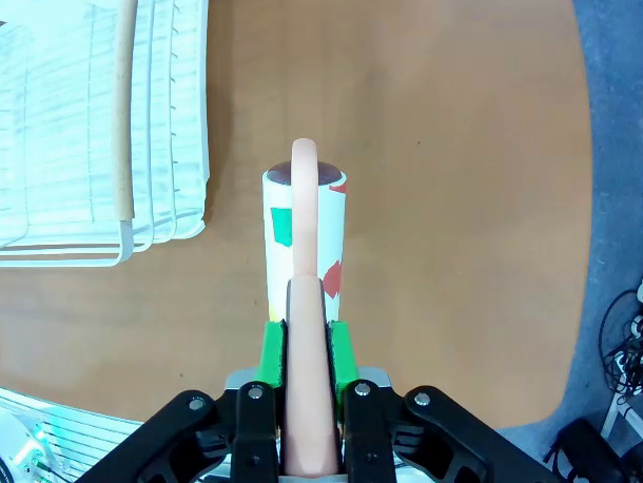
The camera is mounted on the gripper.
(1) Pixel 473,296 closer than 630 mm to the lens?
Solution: yes
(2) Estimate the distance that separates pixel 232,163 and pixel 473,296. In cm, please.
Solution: 27.4 cm or so.
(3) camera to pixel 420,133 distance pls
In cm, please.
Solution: It's about 33.6 cm away.
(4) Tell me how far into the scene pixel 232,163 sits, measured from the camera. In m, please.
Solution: It's roughly 0.358 m from the lens.
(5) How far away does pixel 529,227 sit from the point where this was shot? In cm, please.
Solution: That's 34.4 cm.
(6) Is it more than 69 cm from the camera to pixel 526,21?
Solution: no
